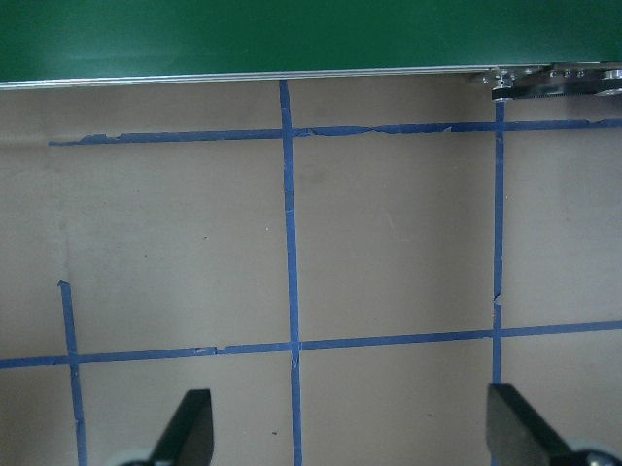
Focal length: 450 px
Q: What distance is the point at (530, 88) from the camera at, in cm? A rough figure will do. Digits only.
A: 45
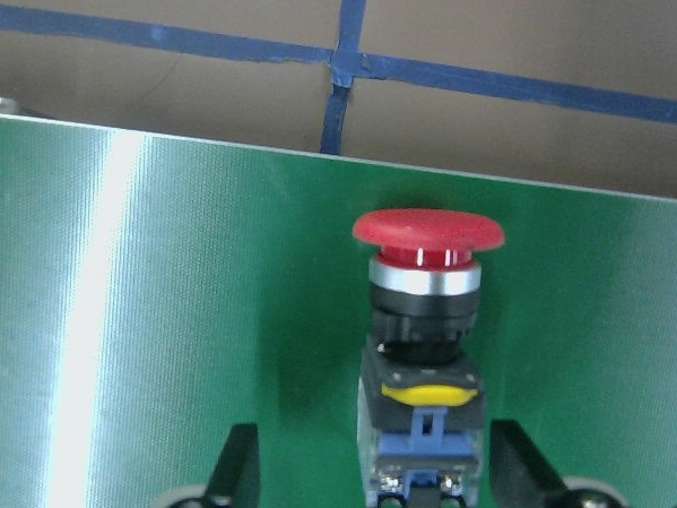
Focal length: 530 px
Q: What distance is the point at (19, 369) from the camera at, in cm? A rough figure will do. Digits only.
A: 16
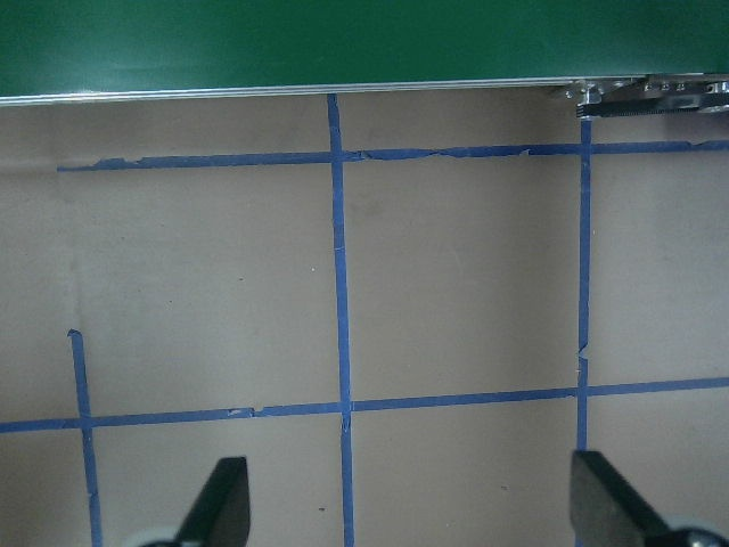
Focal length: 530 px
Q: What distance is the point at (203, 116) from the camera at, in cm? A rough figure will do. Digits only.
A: 48
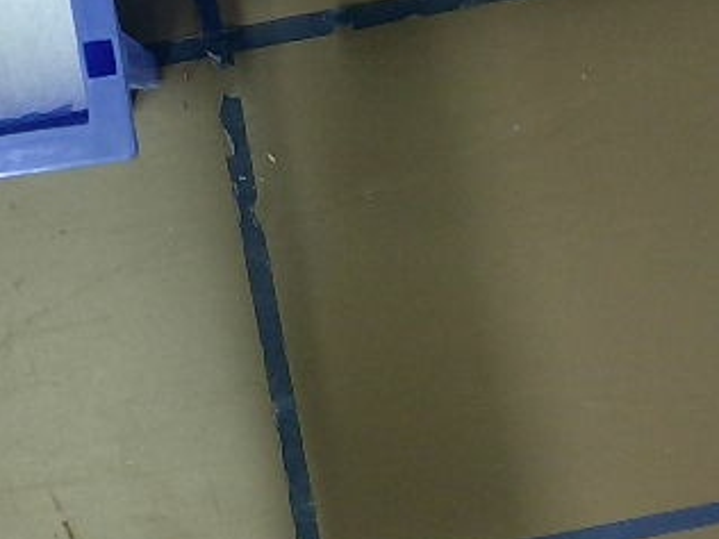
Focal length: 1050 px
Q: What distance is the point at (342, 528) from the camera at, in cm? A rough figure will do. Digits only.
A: 47
